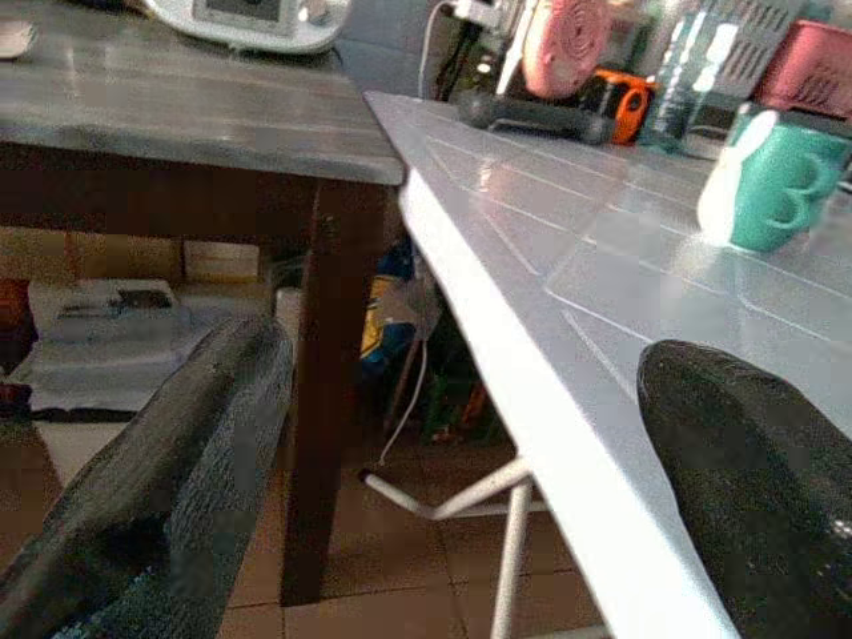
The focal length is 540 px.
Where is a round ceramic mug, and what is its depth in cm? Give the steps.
Pixel: (770, 183)
Edge pixels: (742, 247), (798, 126)
Apparent span = sqrt((798 - 742)**2 + (247 - 126)**2) = 133 px
Actual span ~ 9.4 cm
Distance from the camera = focal length * actual span / apparent span = 540 * 9.4 / 133 = 38.2 cm
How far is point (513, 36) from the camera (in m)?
0.77
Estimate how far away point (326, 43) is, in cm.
73.3
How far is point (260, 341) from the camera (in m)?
0.09
